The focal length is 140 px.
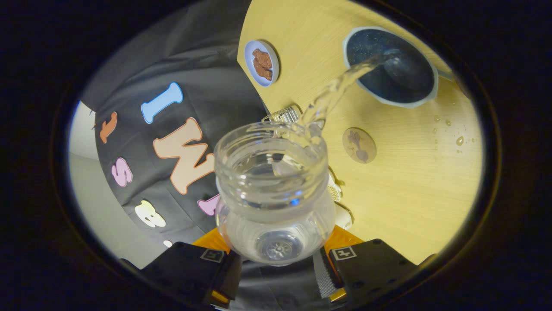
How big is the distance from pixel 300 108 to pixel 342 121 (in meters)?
0.138

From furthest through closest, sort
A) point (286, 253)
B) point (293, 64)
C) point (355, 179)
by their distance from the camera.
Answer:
point (355, 179), point (293, 64), point (286, 253)

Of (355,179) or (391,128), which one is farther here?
(355,179)

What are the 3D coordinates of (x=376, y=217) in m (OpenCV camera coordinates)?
(0.267, 0.179, 0.294)

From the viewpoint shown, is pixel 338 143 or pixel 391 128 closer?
pixel 391 128

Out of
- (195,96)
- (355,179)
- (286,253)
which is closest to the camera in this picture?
(286,253)

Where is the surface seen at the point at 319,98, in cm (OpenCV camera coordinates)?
(8.4, -14.9, 26.1)

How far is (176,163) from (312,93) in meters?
0.724

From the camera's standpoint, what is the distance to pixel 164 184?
0.588 metres

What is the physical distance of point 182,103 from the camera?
0.558m

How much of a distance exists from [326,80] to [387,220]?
396 mm

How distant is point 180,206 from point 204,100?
0.692 m

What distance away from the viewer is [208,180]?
0.671 meters

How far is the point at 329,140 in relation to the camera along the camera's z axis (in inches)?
13.14

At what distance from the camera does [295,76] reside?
0.908 feet

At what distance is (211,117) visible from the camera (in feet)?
2.050

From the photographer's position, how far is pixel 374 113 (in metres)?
0.174

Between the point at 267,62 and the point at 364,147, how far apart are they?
338mm

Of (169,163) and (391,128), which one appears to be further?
(169,163)

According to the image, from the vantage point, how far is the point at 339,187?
1.237ft

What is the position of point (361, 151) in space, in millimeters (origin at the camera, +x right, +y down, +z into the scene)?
(164, -22, 249)

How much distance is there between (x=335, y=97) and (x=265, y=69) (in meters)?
0.246

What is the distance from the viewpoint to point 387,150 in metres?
0.187
